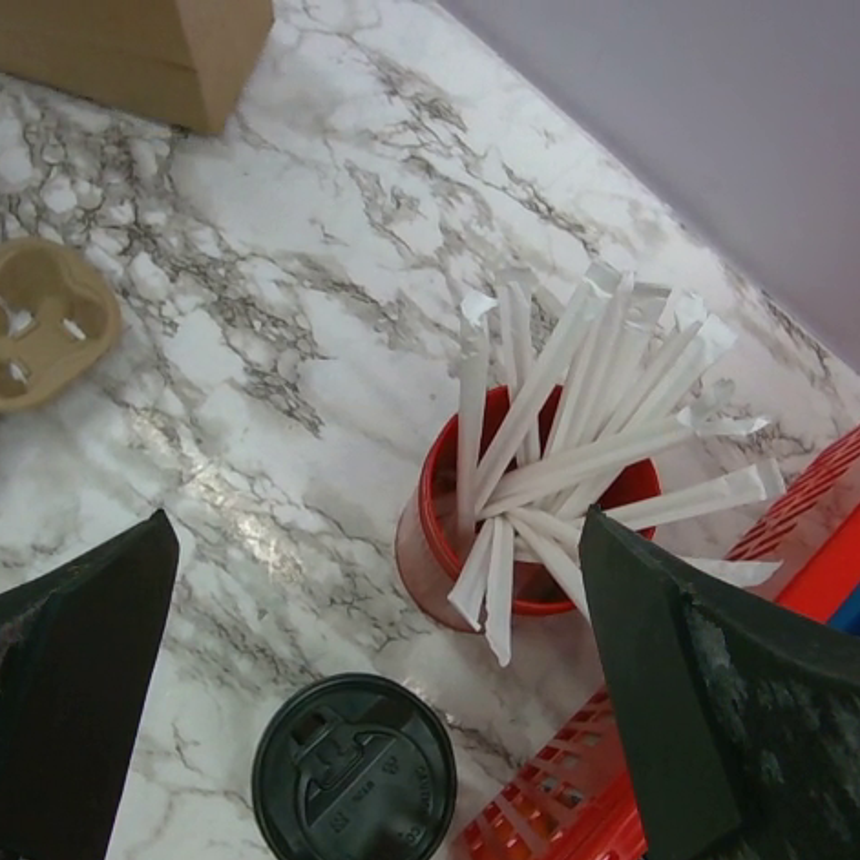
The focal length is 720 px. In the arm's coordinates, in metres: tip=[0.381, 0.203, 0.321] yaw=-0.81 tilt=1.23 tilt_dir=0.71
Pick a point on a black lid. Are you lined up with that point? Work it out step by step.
Black lid: at (353, 765)
Where the gripper would land if lowered straight down: (336, 648)
Offset right in the picture ≈ 0.006 m
Offset up in the picture ≈ -0.058 m
Picture right, in the arm's axes = (cos(yaw), sin(yaw)) = (cos(-0.81), sin(-0.81)) = (0.689, -0.724)
Picture up, in the arm's axes = (-sin(yaw), cos(yaw)) = (0.724, 0.689)
Move = offset right · picture right + offset up · picture up = 0.006 · (0.689, -0.724) + (-0.058) · (0.724, 0.689) = (-0.038, -0.044) m
Goal = tip + move = (0.381, 0.203) + (-0.038, -0.044) = (0.343, 0.159) m
Length of the move = √((-0.038)² + (-0.044)²) = 0.058 m
Lined up (within 0.02 m)? 0.058 ≥ 0.02, so no
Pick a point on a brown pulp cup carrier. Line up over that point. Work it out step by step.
Brown pulp cup carrier: at (28, 314)
Where the gripper would land if lowered straight down: (336, 648)
Offset right in the picture ≈ -0.210 m
Offset up in the picture ≈ 0.216 m
Picture right, in the arm's axes = (cos(yaw), sin(yaw)) = (cos(-0.81), sin(-0.81)) = (0.689, -0.724)
Picture up, in the arm's axes = (-sin(yaw), cos(yaw)) = (0.724, 0.689)
Move = offset right · picture right + offset up · picture up = -0.210 · (0.689, -0.724) + 0.216 · (0.724, 0.689) = (0.012, 0.301) m
Goal = tip + move = (0.381, 0.203) + (0.012, 0.301) = (0.393, 0.504) m
Length of the move = √(0.012² + 0.301²) = 0.301 m
Lined up already (within 0.02 m)? 0.301 ≥ 0.02, so no
